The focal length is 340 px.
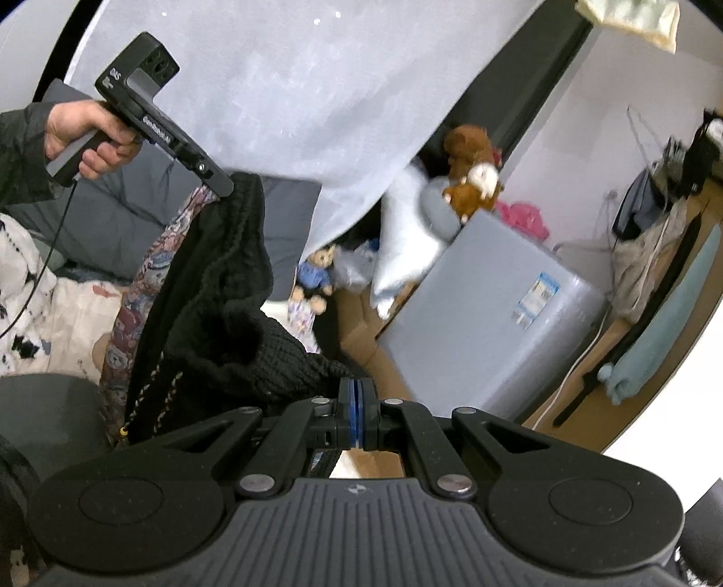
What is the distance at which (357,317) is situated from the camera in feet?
3.95

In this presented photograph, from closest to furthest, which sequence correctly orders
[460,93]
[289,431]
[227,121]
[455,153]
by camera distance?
[289,431] < [227,121] < [460,93] < [455,153]

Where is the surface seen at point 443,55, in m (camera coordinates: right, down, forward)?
(0.291, -0.870, 0.901)

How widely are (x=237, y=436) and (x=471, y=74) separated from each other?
134.9cm

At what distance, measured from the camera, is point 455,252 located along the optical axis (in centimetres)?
101.6

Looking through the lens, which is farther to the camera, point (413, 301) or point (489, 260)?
point (413, 301)

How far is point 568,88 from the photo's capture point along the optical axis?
114.0cm

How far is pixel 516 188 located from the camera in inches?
53.08

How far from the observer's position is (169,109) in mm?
758

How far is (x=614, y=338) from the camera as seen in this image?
0.75 metres

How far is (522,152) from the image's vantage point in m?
1.30

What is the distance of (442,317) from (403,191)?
47.5cm

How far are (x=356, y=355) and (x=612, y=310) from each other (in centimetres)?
87.2

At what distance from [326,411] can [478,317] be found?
853mm

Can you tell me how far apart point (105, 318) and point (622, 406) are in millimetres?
1415

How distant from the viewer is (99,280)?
0.80 metres

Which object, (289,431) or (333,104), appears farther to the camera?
(333,104)

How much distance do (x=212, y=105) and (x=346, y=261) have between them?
697 mm

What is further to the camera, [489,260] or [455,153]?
[455,153]

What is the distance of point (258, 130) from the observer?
0.88 meters

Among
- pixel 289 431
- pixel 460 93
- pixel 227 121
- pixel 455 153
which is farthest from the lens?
pixel 455 153

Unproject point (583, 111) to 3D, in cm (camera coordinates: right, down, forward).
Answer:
(103.1, -90.2, 109.9)

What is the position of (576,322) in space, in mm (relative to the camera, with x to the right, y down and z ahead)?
(584, 42, 770)
